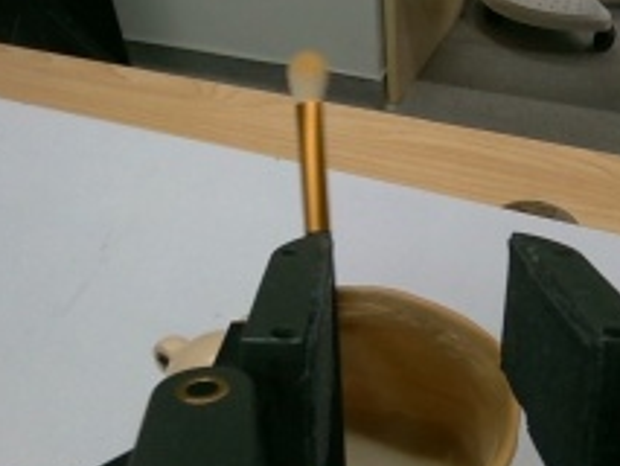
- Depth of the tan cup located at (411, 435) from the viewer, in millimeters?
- 221 mm.
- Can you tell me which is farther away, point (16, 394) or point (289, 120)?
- Point (289, 120).
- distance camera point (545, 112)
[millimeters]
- 1478 mm.
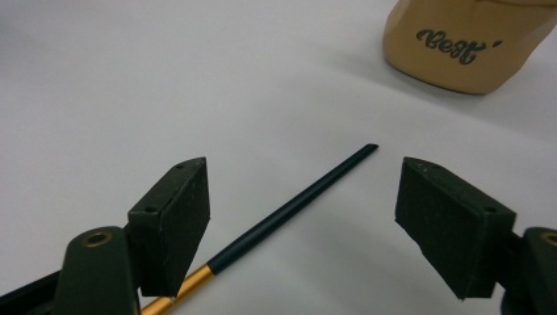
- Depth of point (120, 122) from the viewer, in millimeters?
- 187 mm.
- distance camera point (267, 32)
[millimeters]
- 225 mm.
